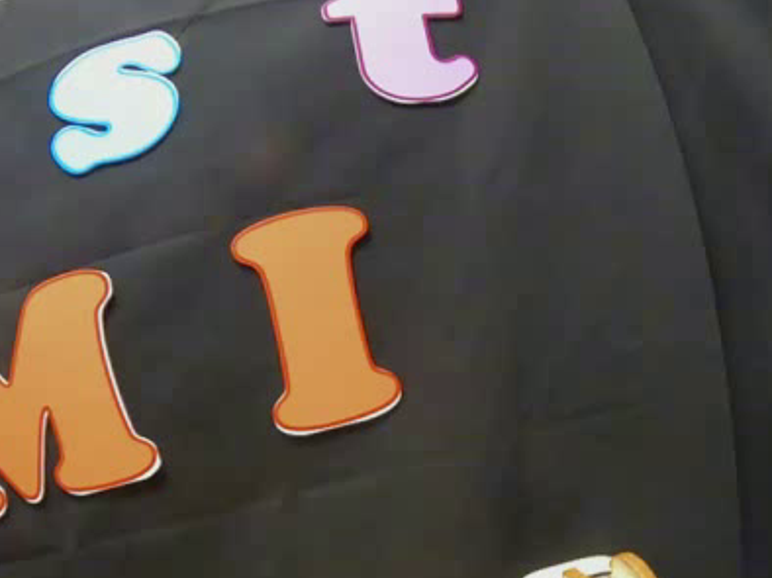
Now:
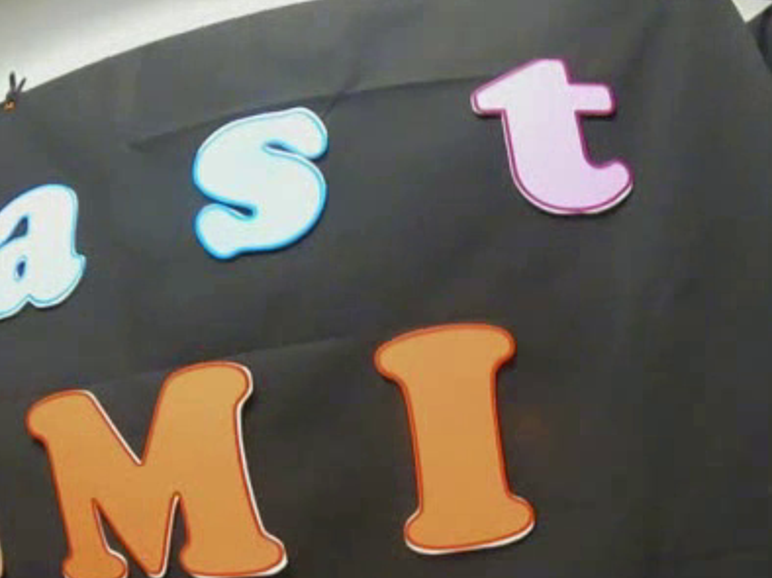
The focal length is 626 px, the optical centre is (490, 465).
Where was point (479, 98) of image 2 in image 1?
[328, 9]
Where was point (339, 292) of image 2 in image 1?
[194, 191]
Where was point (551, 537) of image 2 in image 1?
[419, 407]
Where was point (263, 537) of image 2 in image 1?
[135, 441]
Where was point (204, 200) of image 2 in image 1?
[60, 124]
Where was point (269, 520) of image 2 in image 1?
[138, 421]
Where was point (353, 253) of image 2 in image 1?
[206, 154]
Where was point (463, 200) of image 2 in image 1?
[313, 98]
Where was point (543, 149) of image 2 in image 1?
[391, 49]
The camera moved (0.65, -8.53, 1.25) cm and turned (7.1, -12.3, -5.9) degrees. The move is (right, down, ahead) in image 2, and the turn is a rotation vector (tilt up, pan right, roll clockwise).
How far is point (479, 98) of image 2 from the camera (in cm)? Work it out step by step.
Match in image 1: (328, 9)
Lens distortion: too large to triangulate
Depth by eye ≈ 71.8 cm
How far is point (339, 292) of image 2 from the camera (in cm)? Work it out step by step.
Match in image 1: (194, 191)
Lens distortion: too large to triangulate
Depth by eye ≈ 74.2 cm
